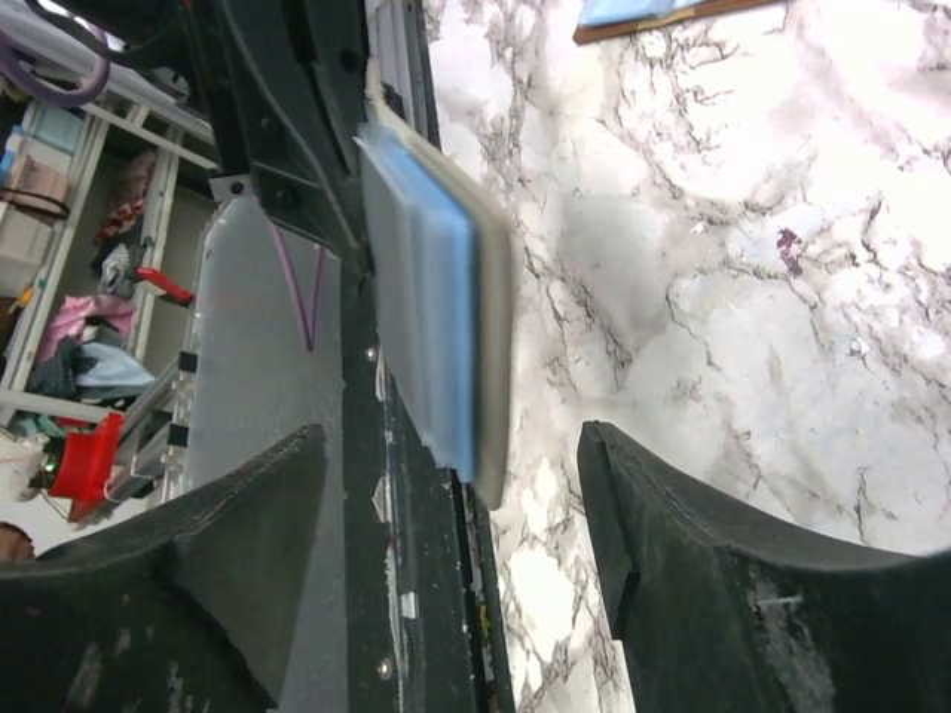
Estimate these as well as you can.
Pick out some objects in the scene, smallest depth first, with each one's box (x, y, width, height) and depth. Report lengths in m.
- light blue cloth: [76, 342, 77, 46]; 1.894 m
- pink cloth: [36, 294, 99, 70]; 1.951 m
- metal shelf rack: [0, 86, 214, 339]; 2.267 m

